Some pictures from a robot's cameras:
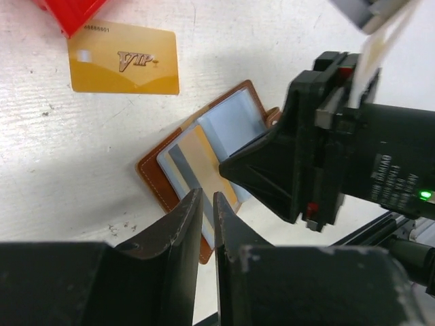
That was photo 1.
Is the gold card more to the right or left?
left
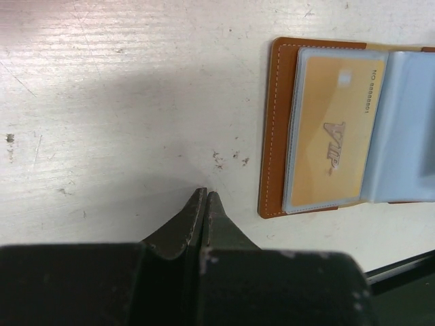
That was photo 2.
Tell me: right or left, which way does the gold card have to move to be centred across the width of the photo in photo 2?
left
